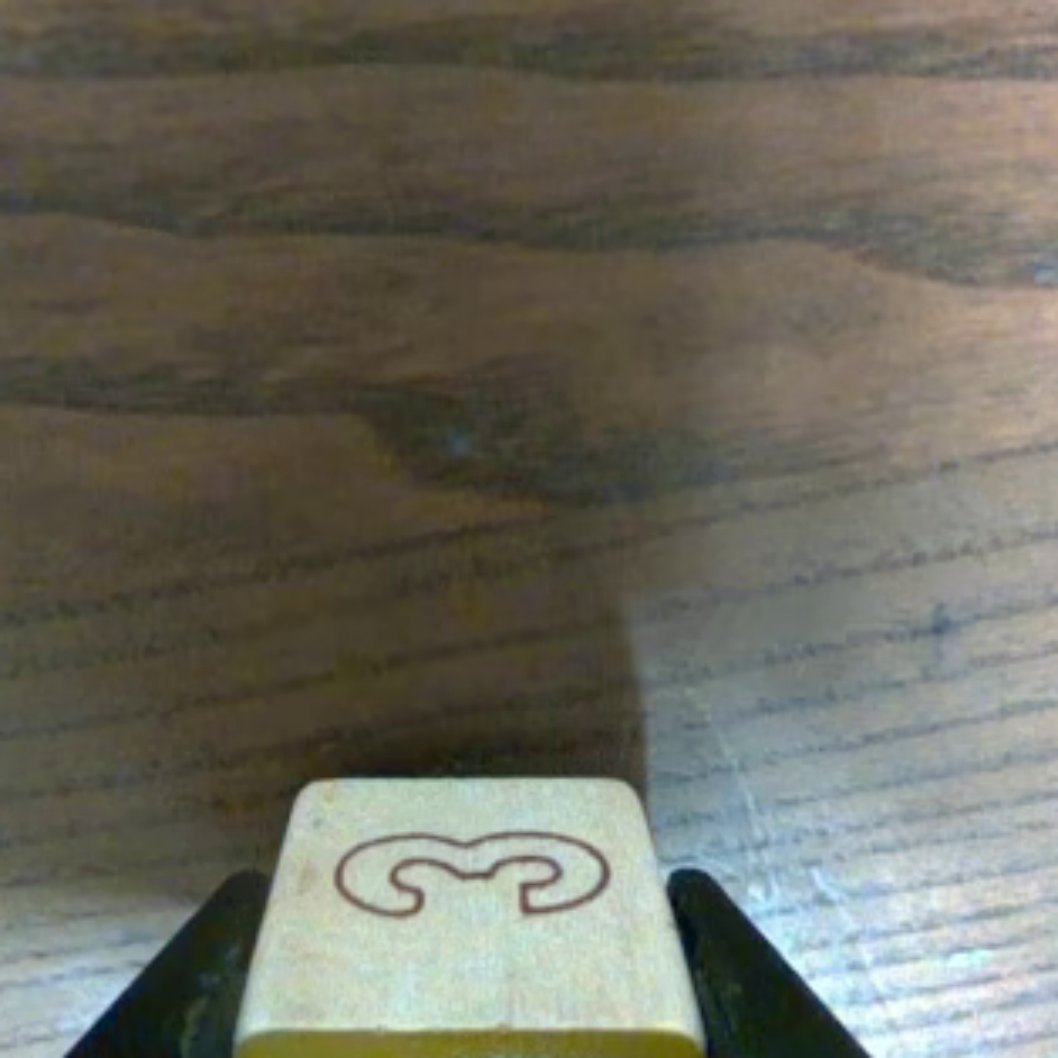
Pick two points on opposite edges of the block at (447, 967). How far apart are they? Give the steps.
Real span: about 2.9 cm
Edge pixels: (251, 967), (685, 967)
Span in the image = 685 - 251 = 434 px
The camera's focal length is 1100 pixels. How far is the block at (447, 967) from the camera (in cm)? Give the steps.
Distance from the camera = focal length * real span / span in the image = 1100 * 2.9 / 434 = 7.4 cm
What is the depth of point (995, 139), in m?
0.093
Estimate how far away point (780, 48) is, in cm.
9.0
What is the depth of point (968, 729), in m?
0.105
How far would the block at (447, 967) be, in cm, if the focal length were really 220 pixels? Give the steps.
Distance from the camera = focal length * real span / span in the image = 220 * 2.9 / 434 = 1.5 cm
